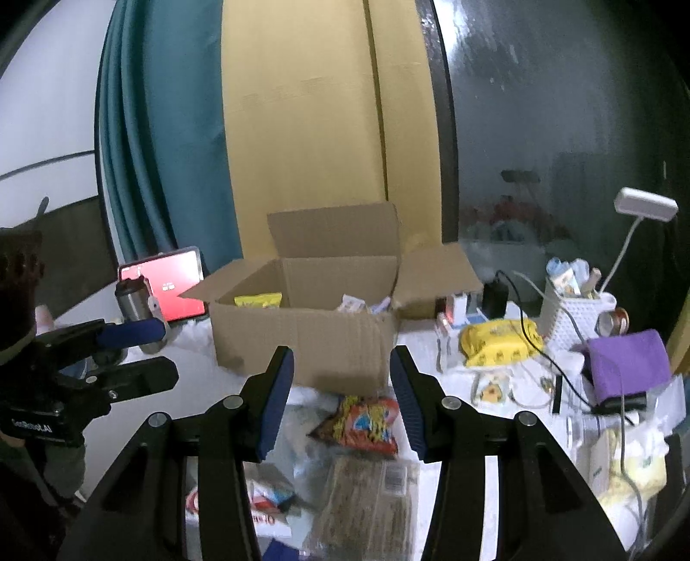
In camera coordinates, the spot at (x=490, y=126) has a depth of 44.0 centimetres.
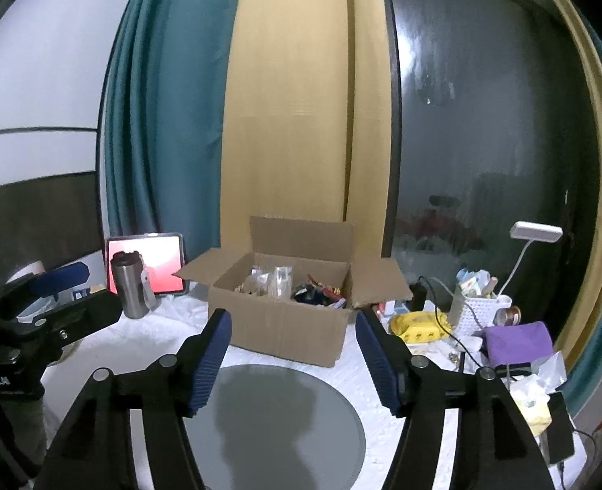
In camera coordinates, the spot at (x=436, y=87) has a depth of 53.3 centimetres.
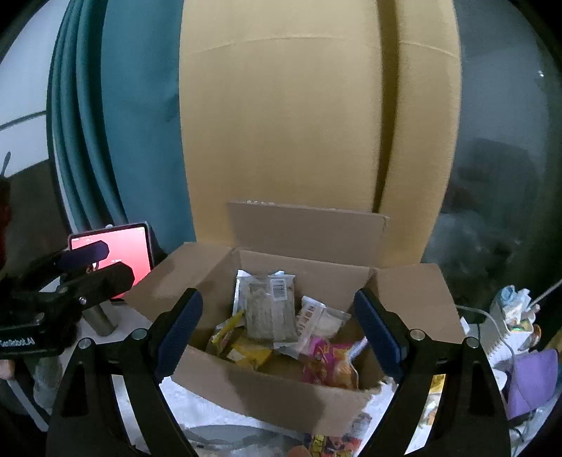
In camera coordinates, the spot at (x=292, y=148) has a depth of 28.5 centimetres.
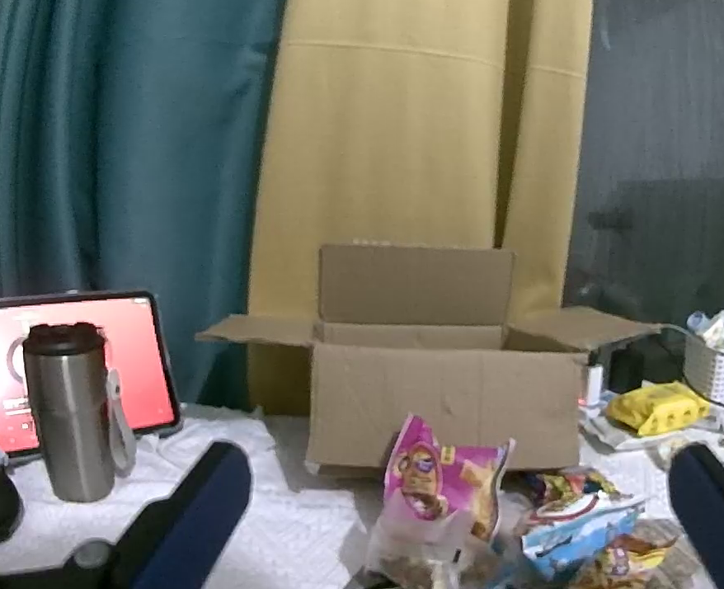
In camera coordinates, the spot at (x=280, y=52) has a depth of 56.3 centimetres.
